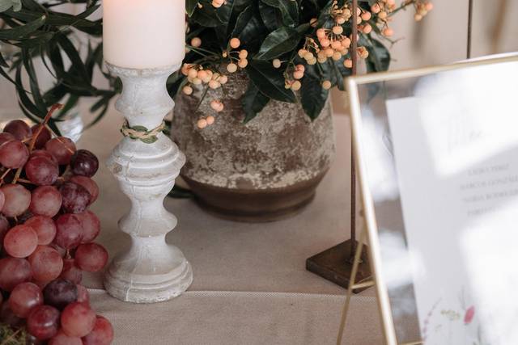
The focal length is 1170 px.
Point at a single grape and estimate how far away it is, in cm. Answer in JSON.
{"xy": [45, 264], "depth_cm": 87.0}
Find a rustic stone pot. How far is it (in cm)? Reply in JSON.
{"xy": [252, 155], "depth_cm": 102.1}
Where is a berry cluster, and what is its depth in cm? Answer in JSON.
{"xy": [213, 75], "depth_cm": 95.8}
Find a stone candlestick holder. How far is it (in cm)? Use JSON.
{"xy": [146, 191], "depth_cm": 93.3}
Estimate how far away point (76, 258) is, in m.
0.934
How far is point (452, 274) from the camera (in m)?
0.786
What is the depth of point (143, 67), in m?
0.896
